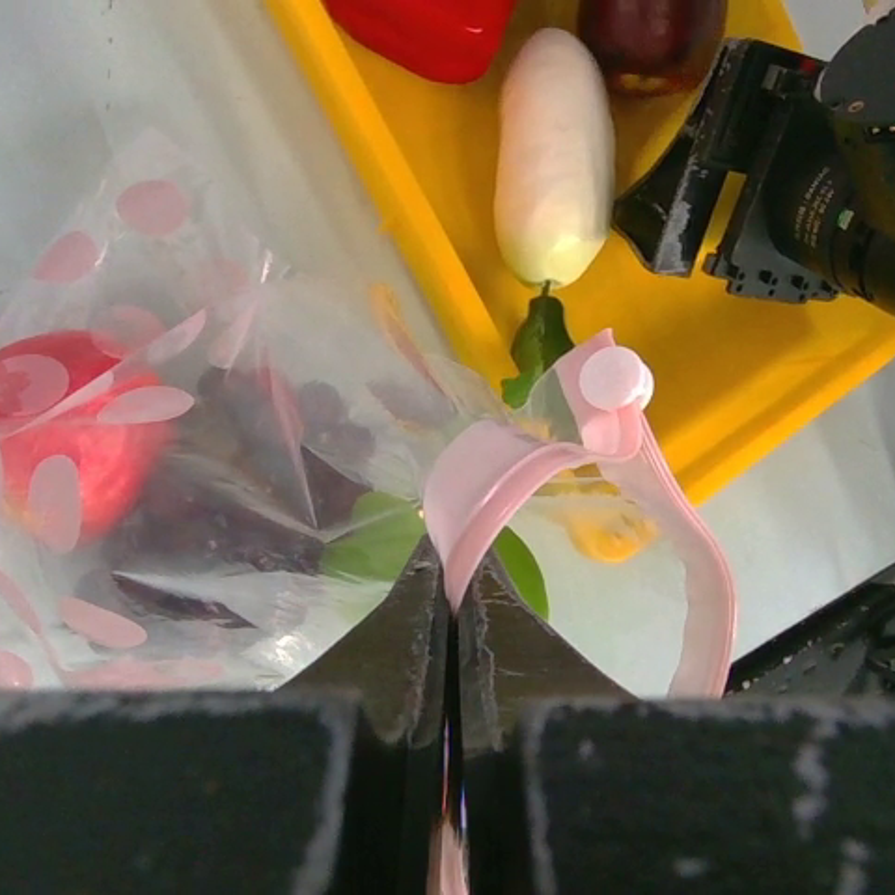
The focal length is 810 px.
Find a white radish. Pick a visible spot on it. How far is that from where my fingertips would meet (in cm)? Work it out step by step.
Where the fingertips would meet: pixel (457, 551), depth ≈ 14.9 cm
White radish: pixel (556, 129), depth ≈ 37.3 cm
Forward = object depth − fingertip depth = 37.3 − 14.9 = 22.4 cm
Right of the fingertips ≈ 4.4 cm
Down from the fingertips ≈ -16.8 cm
Distance = √(forward² + right² + down²) = √(22.4² + 4.4² + (-16.8)²) = 28.3 cm
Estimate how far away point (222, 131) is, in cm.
36.9
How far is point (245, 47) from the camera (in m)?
0.375
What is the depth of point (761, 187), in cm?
33.3
